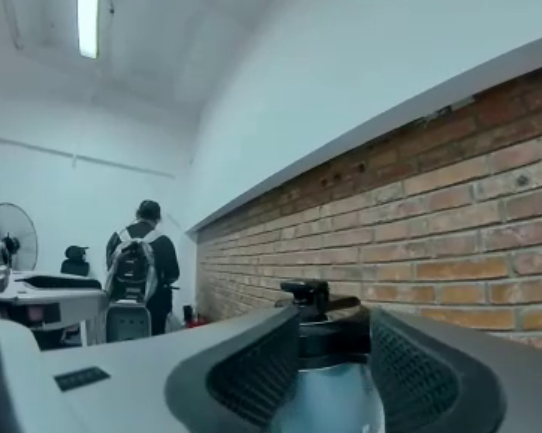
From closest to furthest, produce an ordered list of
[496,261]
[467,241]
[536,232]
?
[536,232] → [496,261] → [467,241]

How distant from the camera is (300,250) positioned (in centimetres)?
93.4

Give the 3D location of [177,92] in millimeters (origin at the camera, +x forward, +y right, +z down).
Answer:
(2711, -1258, -1527)

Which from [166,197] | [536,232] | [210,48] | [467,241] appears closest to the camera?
[536,232]

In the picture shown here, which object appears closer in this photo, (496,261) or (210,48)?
(496,261)

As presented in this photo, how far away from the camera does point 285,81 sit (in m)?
0.900

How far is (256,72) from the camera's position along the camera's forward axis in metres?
1.255

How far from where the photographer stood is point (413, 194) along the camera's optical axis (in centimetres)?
50.3

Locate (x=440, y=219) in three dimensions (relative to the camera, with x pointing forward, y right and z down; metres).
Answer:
(0.431, 0.392, 0.012)

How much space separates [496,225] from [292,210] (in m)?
0.787

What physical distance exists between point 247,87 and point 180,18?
4.127 feet

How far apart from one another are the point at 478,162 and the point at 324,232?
1.819 ft

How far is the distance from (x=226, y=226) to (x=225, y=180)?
19.72 inches

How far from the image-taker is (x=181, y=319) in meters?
2.535

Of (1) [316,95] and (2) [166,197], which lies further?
(2) [166,197]

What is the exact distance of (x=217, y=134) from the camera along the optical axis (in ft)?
6.011

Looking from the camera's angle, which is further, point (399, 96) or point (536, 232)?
point (399, 96)

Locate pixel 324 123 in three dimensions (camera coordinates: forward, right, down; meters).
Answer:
(0.642, 0.151, -0.283)

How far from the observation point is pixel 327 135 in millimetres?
628

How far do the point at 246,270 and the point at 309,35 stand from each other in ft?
4.199

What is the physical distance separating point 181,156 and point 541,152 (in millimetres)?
3307

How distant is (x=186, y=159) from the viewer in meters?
3.005

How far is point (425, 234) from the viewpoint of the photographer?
1.524ft
